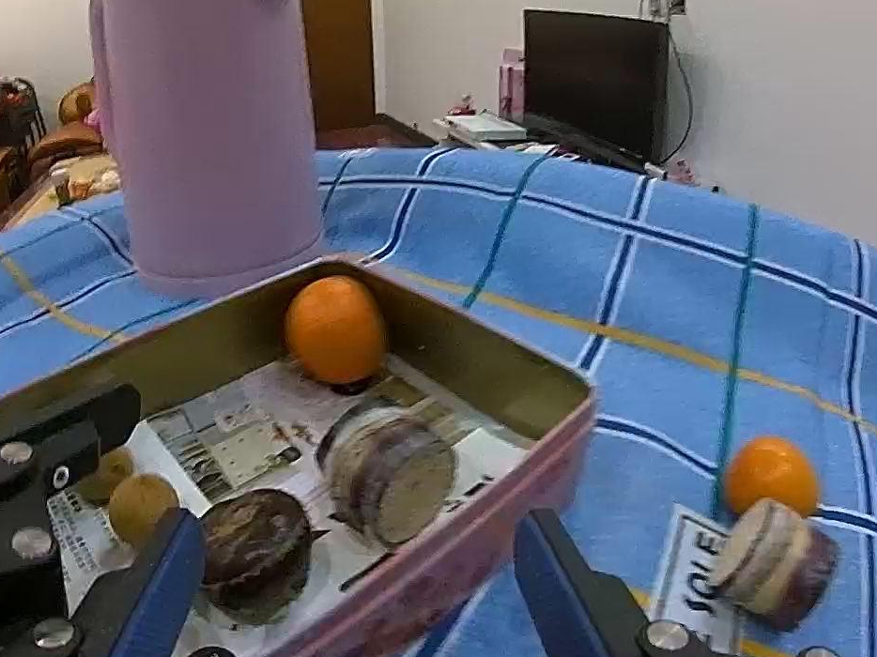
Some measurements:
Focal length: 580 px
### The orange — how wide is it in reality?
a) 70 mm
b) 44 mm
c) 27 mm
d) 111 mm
b) 44 mm

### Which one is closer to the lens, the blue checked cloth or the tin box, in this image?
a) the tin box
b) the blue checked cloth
a) the tin box

